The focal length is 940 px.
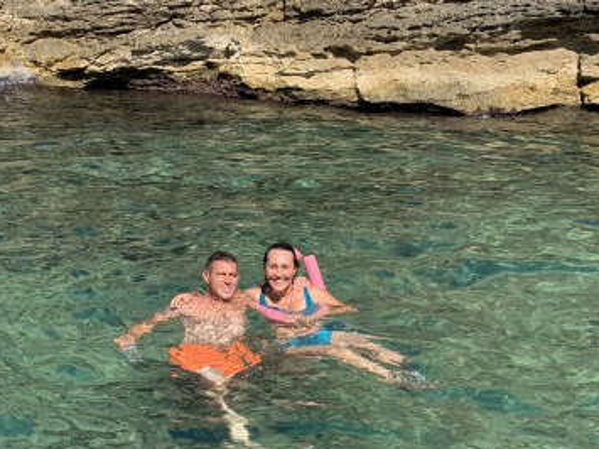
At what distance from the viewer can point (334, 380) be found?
5.21 meters

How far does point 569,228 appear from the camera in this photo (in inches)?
306

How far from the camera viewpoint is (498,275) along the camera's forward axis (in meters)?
6.81

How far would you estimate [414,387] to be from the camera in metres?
5.09

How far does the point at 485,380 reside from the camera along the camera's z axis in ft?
17.1

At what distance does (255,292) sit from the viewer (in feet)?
20.7

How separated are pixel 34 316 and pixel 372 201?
3610 mm

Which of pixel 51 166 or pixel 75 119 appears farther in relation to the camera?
pixel 75 119

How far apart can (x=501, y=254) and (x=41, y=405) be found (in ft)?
12.6

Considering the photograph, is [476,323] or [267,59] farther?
[267,59]

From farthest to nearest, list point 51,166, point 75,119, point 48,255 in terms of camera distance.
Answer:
point 75,119 → point 51,166 → point 48,255

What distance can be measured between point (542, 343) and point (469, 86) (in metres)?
6.84

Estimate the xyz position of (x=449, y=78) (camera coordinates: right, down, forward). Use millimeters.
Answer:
(1920, -1869, 12087)

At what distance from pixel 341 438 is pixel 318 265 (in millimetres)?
2263

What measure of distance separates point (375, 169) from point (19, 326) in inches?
187

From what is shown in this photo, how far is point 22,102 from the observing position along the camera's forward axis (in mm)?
12770

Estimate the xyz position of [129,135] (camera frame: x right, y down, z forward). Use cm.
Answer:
(-201, -105, 1098)

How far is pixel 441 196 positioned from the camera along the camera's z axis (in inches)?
342

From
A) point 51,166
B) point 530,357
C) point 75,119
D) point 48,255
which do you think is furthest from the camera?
point 75,119

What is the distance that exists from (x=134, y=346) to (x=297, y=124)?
665cm

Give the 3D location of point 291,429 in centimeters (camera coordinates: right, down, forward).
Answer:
(-4, 102, 465)

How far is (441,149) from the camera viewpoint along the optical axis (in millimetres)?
10390

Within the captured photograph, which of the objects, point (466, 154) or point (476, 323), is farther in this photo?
point (466, 154)
